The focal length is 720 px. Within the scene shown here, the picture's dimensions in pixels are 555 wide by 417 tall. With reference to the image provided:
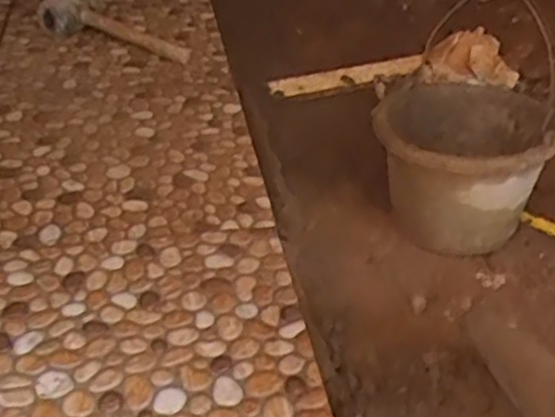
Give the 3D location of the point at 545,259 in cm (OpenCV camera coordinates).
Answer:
(33.6, 6.4, 89.2)

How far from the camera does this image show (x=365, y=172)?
0.985 m

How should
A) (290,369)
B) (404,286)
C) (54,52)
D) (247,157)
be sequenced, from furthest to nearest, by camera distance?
(54,52) > (247,157) > (404,286) > (290,369)

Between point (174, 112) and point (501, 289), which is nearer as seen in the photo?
point (501, 289)

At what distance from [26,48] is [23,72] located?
80mm

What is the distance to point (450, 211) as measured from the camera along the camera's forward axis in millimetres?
825

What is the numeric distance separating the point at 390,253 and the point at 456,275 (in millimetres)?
84

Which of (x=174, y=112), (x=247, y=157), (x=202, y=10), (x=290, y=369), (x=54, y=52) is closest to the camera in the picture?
(x=290, y=369)

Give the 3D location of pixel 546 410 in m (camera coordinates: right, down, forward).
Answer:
(0.248, 0.186, 0.655)

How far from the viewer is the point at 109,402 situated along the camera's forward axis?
0.653 metres

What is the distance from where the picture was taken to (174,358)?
2.289ft

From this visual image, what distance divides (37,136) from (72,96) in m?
0.116

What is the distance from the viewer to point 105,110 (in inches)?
43.19

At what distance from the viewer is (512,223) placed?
885 mm

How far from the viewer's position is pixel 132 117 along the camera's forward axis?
3.593ft

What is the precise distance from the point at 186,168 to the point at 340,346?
0.365m

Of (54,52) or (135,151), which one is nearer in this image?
(135,151)

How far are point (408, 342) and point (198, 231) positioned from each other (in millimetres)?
284

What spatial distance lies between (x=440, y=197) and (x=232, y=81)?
513 mm

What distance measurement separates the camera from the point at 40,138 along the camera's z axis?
103.5 cm

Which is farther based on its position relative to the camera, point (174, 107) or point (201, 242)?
point (174, 107)

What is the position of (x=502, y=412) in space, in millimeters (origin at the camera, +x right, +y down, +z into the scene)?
(215, 195, 681)

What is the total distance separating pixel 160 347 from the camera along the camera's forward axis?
71.1cm
